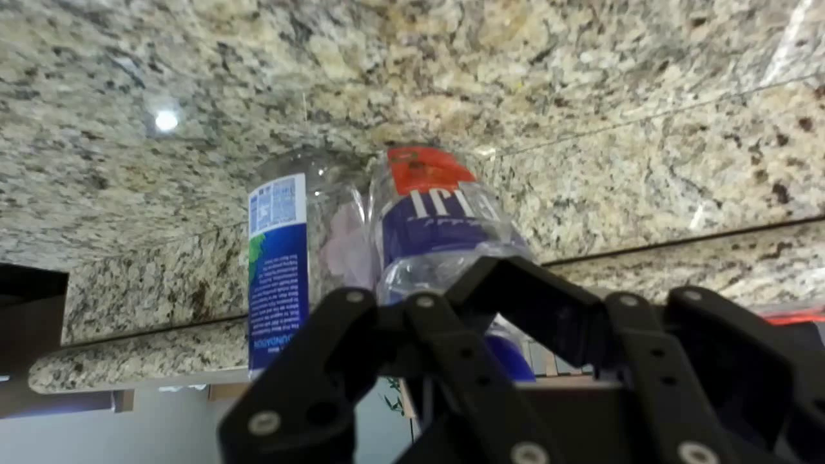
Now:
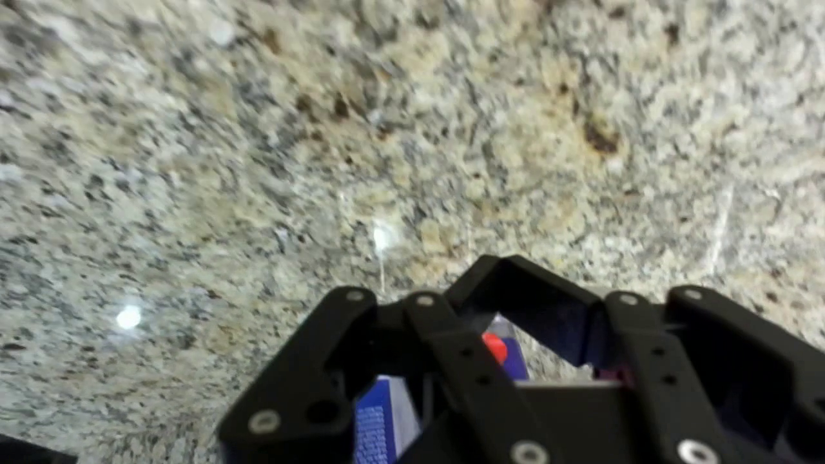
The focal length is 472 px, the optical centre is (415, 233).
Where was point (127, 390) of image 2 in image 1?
[73, 224]
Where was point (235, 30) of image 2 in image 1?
out of view
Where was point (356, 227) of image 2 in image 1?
[218, 49]
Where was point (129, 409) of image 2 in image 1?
[89, 239]
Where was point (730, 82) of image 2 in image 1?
out of view
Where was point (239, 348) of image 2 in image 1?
[162, 186]
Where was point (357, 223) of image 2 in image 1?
[217, 43]
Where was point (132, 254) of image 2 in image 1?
out of view
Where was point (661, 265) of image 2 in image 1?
[661, 83]
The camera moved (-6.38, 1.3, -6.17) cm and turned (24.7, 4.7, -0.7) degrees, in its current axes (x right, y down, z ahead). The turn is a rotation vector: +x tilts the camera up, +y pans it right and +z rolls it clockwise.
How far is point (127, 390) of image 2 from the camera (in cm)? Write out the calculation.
In image 1: (73, 224)
Lens distortion: small
Corrected for the turn = (73, 224) rotated by (-24.7, -4.7, 0.7) degrees = (-28, 441)
Parallax in x = -28 - 127 = -155 px
Pixels from centre = -28 - 415 = -443 px
Depth = (focal length * move right - pixels from centre * move ahead) / parallax = (472 * (-6.38) - (-443) * (-6.17)) / (-155) = (-3011.36 - 2733.31) / (-155) = -5744.67 / (-155) = 37.1 cm
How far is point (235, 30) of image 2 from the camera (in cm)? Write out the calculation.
In image 1: out of view, so can't triangulate
Depth by eye ≈ 17.5 cm
